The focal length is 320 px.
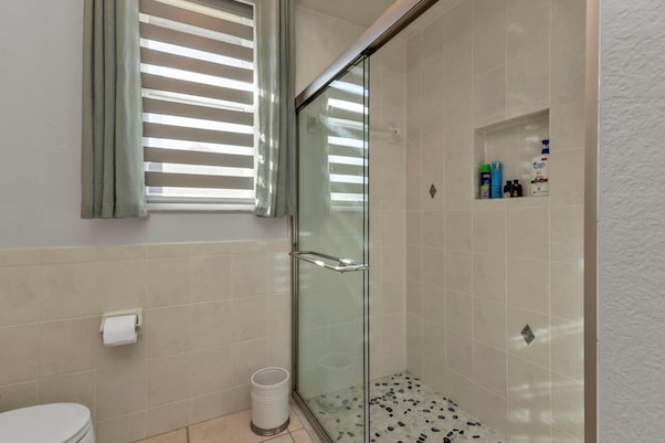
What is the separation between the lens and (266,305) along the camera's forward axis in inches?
69.2

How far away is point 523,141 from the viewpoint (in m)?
1.62

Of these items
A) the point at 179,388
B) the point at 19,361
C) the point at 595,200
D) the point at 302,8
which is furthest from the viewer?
the point at 302,8

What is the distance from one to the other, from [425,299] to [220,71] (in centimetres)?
183

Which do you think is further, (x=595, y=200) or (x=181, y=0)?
(x=181, y=0)

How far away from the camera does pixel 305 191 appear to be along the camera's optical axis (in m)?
1.73

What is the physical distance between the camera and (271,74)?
1663 millimetres

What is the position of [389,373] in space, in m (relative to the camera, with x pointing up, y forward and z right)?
(-1.06, 2.19, 0.39)

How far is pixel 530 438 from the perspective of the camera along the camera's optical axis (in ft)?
4.89

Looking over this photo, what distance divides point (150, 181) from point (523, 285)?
1.88m

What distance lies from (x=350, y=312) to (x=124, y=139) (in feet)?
4.07

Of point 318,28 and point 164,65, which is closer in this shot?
point 164,65

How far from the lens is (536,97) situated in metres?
1.47

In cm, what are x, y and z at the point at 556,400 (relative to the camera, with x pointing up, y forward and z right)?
(-78, 139, 98)

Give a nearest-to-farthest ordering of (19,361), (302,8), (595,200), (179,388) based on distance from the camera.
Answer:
(595,200)
(19,361)
(179,388)
(302,8)

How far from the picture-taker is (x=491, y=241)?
5.54 feet

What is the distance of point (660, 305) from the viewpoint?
36 cm

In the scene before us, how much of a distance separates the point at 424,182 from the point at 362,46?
1.12m

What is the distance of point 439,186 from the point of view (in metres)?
1.99

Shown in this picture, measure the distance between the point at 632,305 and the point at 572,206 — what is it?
1152mm

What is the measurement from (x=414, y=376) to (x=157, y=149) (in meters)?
2.11

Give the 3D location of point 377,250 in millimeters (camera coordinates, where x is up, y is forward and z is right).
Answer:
(-195, 2141, 301)

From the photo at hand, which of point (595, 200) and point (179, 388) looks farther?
point (179, 388)
